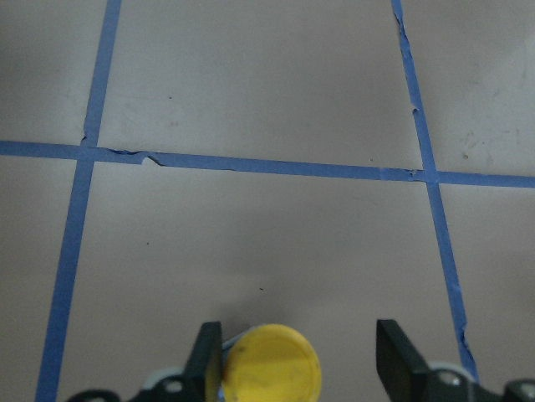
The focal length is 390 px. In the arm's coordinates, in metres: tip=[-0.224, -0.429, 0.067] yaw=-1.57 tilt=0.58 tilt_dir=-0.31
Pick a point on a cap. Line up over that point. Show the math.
Cap: at (271, 367)
Where the gripper would land: (297, 341)
Gap right in the picture ≈ -0.010 m
Gap up in the picture ≈ -0.010 m
Picture right, in the arm's axes = (cos(yaw), sin(yaw)) = (cos(-1.57), sin(-1.57)) = (0.001, -1.000)
Picture up, in the arm's axes = (-sin(yaw), cos(yaw)) = (1.000, 0.001)
Move = gap right · picture right + gap up · picture up = -0.010 · (0.001, -1.000) + (-0.010) · (1.000, 0.001) = (-0.010, 0.010) m
Target = tip + move = (-0.224, -0.429) + (-0.010, 0.010) = (-0.234, -0.419) m
Distance to move = √((-0.010)² + 0.010²) = 0.014 m
Already lined up (within 0.02 m)? 0.014 < 0.02, so yes
